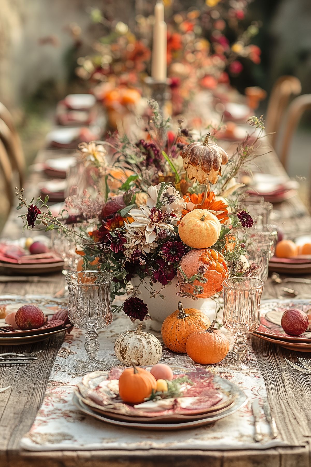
(1) Tell me the width of the small orange pumpkin at pixel (207, 271) in the real world. In metres, please.
Solution: 0.10
(2) Quick one: is the clear glass goblet at pixel (90, 312) under 0.03 m wide? (yes/no)
Solution: no
(3) Which one is farther, camera-wise: the small orange pumpkin at pixel (207, 271) or the ceramic dinner plate at pixel (161, 426)?
Solution: small orange pumpkin
